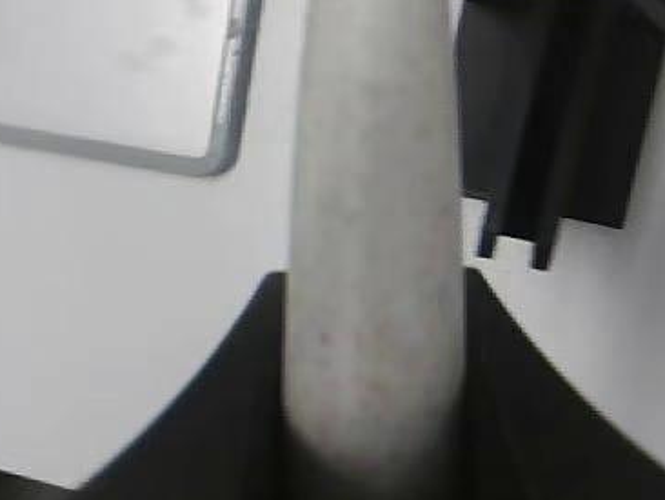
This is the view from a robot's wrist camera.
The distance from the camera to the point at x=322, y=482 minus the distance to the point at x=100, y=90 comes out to -28.7 cm.
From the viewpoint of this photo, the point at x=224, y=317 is 38.3 cm away.
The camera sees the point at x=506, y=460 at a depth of 7.7 cm.
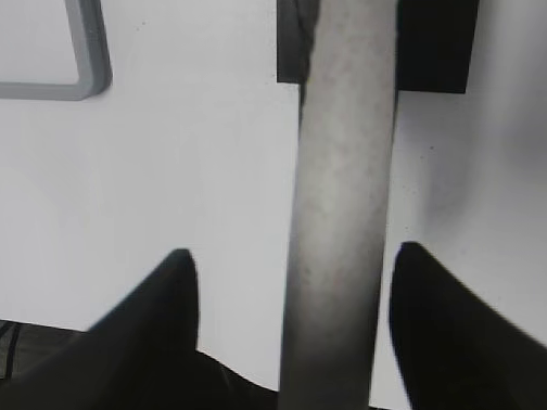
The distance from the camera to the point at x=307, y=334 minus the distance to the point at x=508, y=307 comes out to -16.2 cm.
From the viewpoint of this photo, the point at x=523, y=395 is 6.6 cm away.
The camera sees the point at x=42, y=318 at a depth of 33.0 cm.
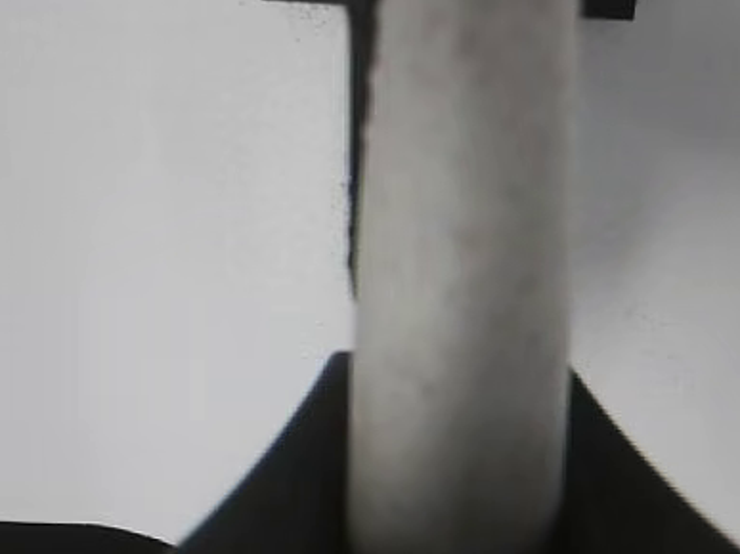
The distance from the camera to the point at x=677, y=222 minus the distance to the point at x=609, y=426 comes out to 12.4 cm.
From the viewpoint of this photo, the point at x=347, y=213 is 22.6 cm away.
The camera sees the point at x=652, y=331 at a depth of 23.8 cm.
